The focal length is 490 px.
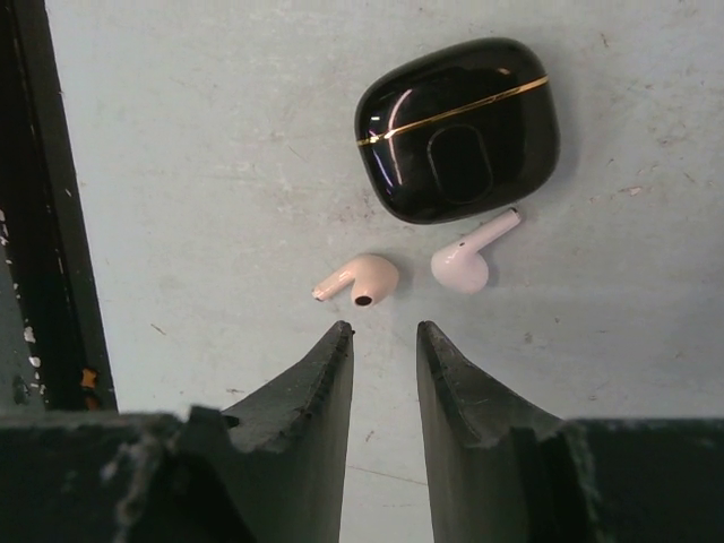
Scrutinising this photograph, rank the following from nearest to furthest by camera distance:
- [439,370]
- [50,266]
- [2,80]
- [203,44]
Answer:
[439,370] < [203,44] < [2,80] < [50,266]

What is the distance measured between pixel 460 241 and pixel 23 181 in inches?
6.68

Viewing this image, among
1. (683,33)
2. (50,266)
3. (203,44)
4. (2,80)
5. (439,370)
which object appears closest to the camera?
(439,370)

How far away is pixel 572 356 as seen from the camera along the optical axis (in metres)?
0.165

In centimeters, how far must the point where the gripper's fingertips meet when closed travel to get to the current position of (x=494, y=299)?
4.2

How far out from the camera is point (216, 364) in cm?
19.9

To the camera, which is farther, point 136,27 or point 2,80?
point 2,80

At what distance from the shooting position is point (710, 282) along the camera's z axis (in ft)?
0.477

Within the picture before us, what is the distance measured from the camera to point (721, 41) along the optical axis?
0.122 metres

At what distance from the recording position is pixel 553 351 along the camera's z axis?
0.166m

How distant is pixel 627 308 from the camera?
6.07 inches

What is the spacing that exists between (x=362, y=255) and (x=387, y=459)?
0.296 ft

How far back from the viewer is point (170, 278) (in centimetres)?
18.7

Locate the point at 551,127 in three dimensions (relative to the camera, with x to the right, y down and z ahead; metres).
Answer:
(0.049, -0.037, 0.123)

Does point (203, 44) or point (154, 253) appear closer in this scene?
point (203, 44)

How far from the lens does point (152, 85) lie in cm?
16.0

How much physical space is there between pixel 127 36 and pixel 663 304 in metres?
0.191

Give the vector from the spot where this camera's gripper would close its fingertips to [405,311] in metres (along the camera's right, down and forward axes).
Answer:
(0.009, -0.004, 0.023)

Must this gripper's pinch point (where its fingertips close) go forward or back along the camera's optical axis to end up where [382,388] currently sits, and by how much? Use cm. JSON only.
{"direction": "forward", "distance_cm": 3.7}

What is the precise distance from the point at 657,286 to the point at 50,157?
0.227m

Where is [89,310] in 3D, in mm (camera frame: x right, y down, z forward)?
(-118, 17, 217)

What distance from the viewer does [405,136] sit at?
0.417 ft

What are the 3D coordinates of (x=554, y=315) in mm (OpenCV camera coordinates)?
(65, 15, 161)

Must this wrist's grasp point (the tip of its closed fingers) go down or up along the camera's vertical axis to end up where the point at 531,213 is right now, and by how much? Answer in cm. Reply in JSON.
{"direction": "up", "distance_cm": 3.6}

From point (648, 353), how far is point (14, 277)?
241 mm

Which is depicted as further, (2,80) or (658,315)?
(2,80)

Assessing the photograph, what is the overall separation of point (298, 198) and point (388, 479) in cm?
12.2
